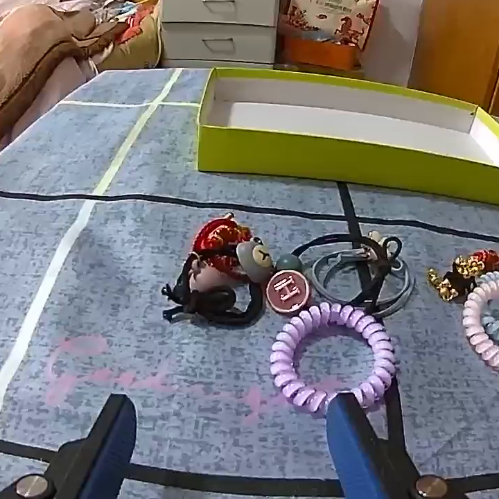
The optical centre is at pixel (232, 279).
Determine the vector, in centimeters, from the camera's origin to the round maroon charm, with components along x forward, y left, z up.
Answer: (19.0, -2.6, 0.2)
